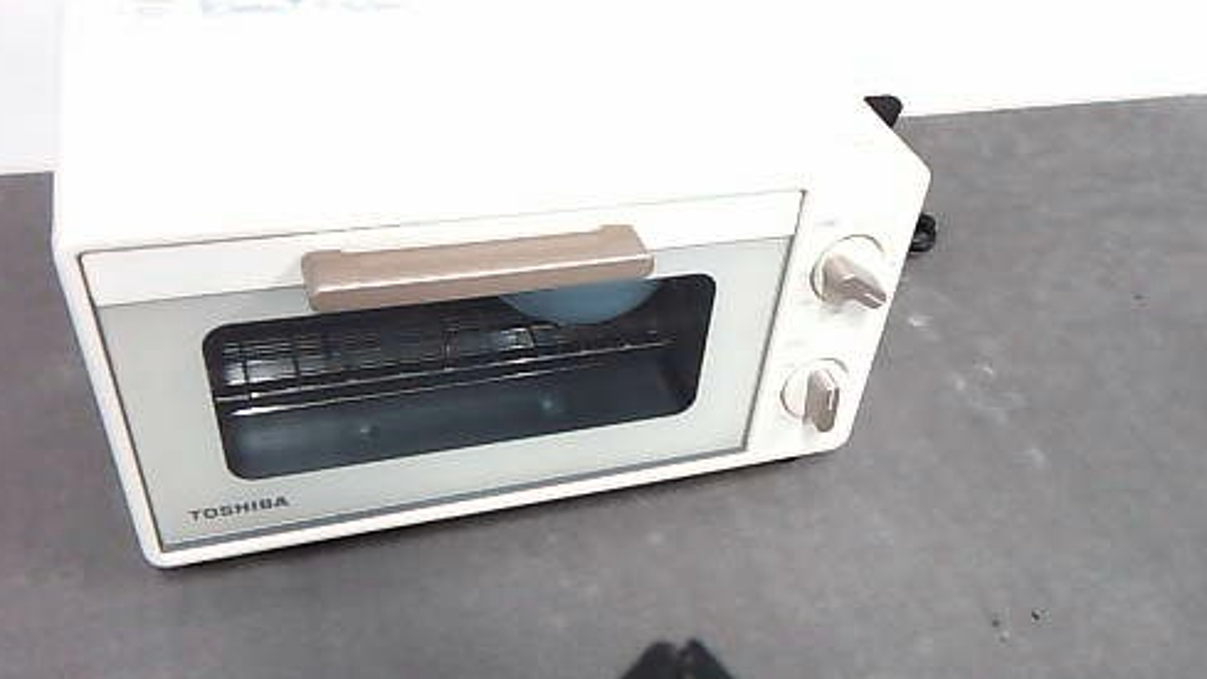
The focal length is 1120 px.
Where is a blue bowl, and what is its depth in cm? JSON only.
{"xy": [588, 302], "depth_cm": 50.0}
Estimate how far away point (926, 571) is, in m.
0.600
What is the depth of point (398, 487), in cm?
52.9
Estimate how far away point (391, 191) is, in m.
0.435
